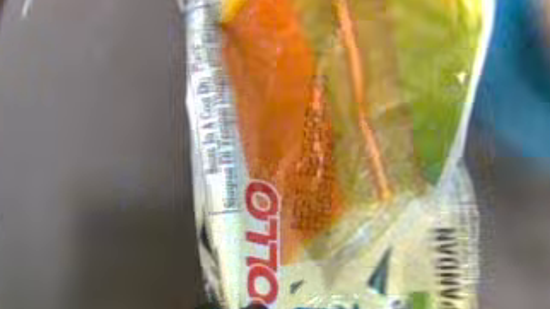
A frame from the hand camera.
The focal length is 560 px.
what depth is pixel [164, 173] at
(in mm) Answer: 134 millimetres
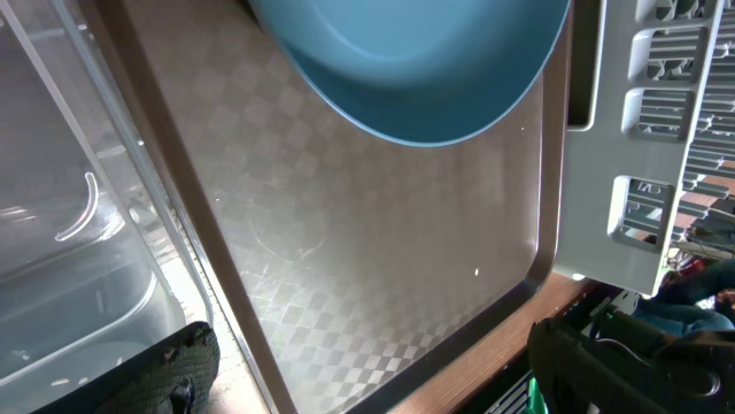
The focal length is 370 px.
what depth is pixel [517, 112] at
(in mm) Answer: 298 millimetres
